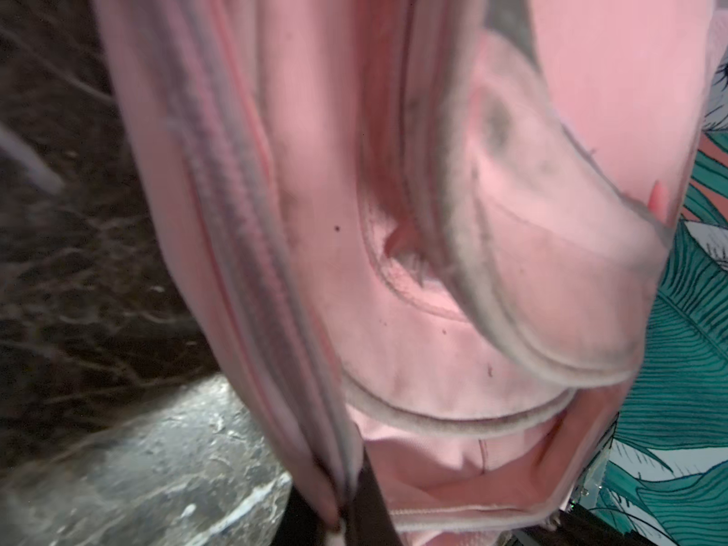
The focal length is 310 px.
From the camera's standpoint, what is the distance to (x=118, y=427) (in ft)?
0.285

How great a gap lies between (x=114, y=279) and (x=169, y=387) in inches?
1.46

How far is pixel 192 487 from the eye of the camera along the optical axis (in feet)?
0.350

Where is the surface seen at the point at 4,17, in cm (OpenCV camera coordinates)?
(-7.7, -5.1, 5.6)

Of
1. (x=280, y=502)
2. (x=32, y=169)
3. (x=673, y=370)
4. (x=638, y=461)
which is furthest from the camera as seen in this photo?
(x=638, y=461)

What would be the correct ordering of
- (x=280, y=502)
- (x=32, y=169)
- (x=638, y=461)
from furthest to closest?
(x=638, y=461)
(x=280, y=502)
(x=32, y=169)

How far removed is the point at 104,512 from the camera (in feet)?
0.292

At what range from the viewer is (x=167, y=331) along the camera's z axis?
91mm

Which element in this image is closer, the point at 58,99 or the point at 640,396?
the point at 58,99

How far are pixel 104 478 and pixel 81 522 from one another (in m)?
0.013

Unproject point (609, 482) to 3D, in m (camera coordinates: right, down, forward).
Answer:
(0.498, 0.400, 0.698)

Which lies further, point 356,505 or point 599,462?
point 599,462

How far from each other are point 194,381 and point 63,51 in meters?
0.092

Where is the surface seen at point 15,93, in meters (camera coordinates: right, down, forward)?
(-0.078, -0.038, 0.060)

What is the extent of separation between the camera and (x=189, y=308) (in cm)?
9.4

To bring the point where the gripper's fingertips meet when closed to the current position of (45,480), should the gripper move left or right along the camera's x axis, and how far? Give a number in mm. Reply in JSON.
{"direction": "left", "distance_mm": 77}

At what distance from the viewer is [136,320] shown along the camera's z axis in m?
0.084

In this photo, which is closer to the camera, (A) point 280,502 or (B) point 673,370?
(A) point 280,502

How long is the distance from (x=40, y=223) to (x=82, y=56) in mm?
39

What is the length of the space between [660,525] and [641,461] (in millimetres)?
103

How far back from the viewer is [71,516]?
0.273ft

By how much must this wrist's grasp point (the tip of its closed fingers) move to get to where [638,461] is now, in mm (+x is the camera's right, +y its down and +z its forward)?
(536, 291, 568)

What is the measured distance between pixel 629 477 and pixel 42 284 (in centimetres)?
92.9

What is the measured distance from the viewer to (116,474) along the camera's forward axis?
0.089 metres

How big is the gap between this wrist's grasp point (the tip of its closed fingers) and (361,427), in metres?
0.032

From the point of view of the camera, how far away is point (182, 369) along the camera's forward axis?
0.096 meters

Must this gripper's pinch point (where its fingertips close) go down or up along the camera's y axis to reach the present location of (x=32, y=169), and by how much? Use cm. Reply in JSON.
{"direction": "up", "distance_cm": 7.1}
